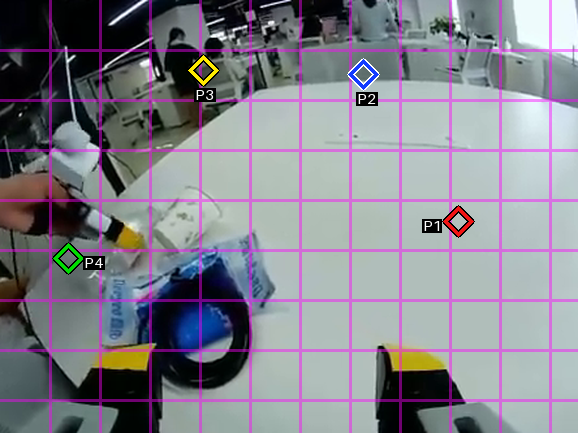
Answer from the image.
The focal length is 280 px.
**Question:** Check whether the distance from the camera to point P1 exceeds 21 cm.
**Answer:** Yes

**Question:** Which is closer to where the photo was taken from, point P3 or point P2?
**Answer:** That's point P2.

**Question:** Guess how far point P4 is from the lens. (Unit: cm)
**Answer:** Estimated at 40.5 cm.

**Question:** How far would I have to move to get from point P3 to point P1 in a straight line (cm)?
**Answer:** Around 293.8 cm, point to point.

